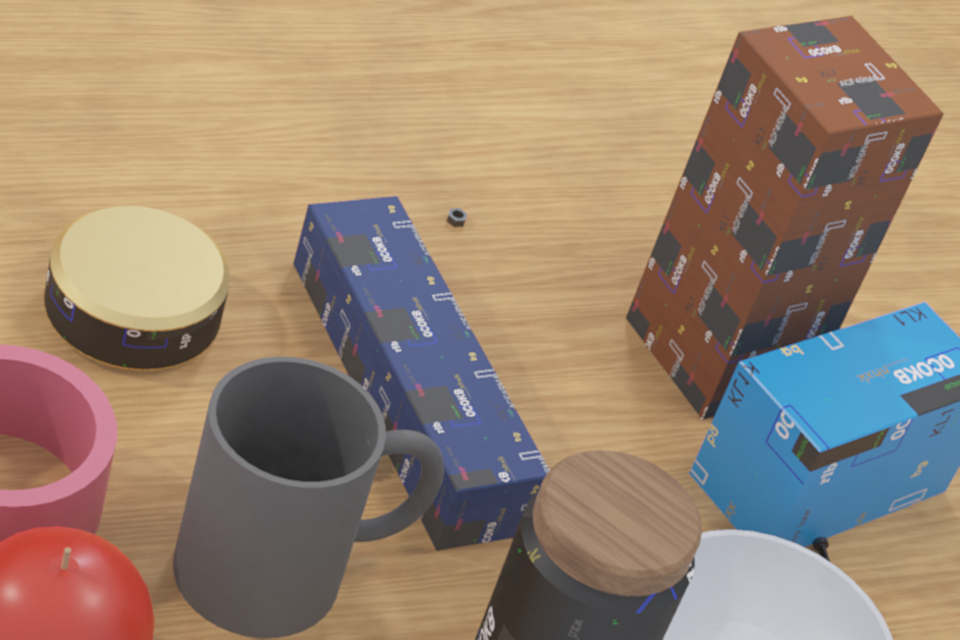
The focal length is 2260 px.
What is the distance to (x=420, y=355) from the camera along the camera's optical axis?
3.466ft

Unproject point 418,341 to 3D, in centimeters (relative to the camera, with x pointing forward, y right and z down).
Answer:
(106.3, -2.9, 1.0)

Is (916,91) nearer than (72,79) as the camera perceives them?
Yes

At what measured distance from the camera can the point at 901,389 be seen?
3.494ft

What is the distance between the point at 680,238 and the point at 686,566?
28.6cm

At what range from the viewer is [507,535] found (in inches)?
40.96

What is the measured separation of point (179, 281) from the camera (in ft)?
3.489

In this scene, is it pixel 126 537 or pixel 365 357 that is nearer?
pixel 126 537

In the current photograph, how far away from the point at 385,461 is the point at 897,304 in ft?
1.102

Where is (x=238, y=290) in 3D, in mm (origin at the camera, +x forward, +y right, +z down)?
(1121, -120, -15)

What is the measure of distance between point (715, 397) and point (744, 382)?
0.073m

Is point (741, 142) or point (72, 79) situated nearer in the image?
point (741, 142)

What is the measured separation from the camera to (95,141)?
117.6 centimetres

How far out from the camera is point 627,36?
1.367 metres

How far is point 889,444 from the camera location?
1.059 metres

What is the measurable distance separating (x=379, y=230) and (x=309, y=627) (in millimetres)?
225

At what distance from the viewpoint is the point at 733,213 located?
1.081 metres
